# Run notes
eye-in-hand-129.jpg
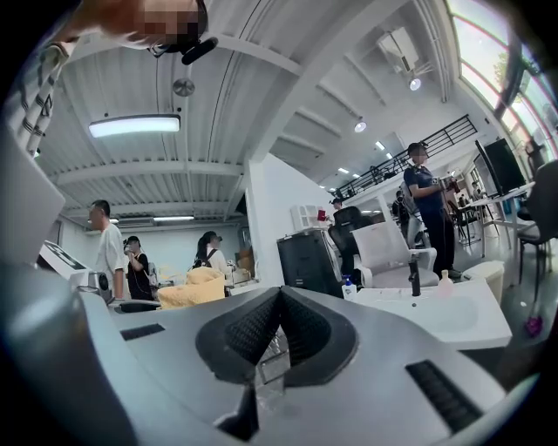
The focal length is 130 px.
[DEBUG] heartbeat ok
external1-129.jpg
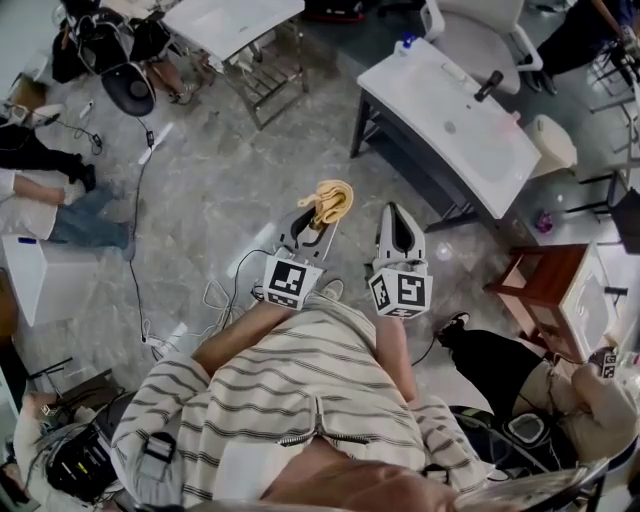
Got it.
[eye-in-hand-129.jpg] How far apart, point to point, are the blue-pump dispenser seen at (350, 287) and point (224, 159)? 2.53 meters
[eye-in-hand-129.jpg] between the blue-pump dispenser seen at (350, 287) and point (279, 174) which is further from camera point (279, 174)
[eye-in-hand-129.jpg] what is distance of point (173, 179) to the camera 2.20 meters
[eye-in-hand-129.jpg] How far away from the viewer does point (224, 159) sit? 2.15 meters
